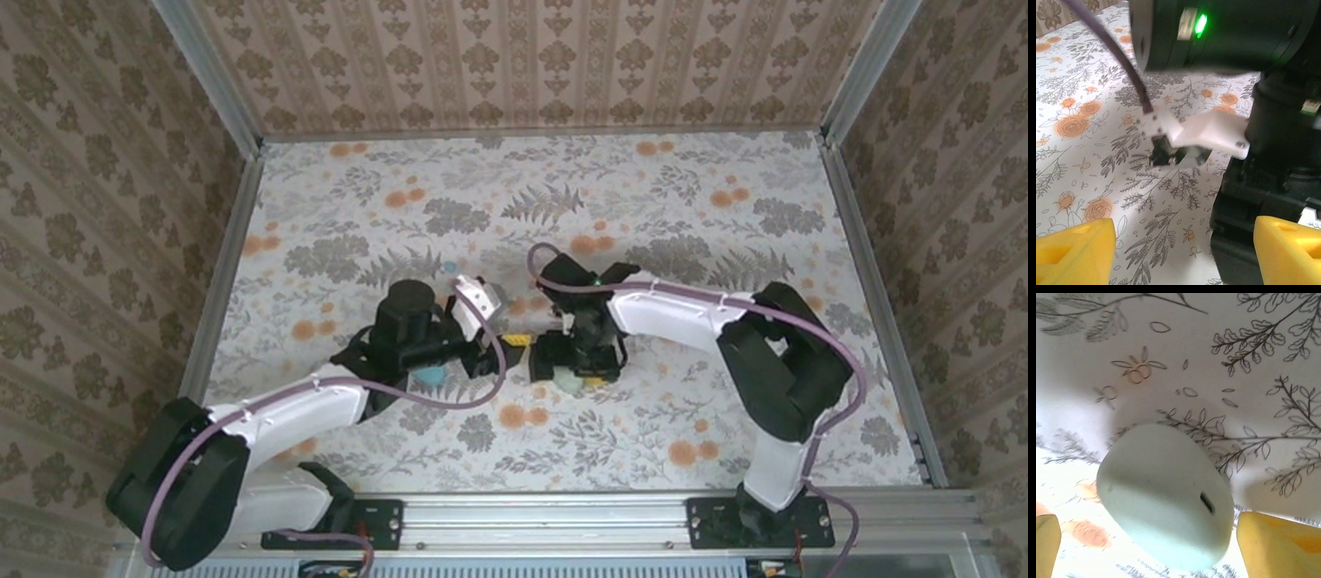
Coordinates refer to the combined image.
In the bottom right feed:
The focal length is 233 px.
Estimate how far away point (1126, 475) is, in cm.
8.1
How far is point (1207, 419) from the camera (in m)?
0.09
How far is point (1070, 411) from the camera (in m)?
0.10
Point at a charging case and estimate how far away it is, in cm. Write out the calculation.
Location: (1165, 521)
Edge pixels: (1118, 439), (1223, 556)
Apparent size = sqrt((1223 - 1118)^2 + (556 - 439)^2) = 157 px
True size ≈ 5.7 cm
Depth = focal length * true size / apparent size = 233 * 5.7 / 157 = 8.5 cm
